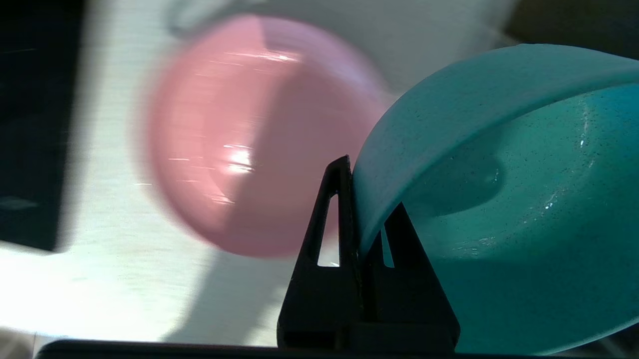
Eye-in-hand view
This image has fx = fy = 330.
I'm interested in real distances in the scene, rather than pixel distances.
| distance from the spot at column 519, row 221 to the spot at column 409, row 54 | 16.8 cm. |
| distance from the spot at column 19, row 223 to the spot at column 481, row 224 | 34.8 cm. |
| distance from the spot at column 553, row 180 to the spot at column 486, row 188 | 3.0 cm. |
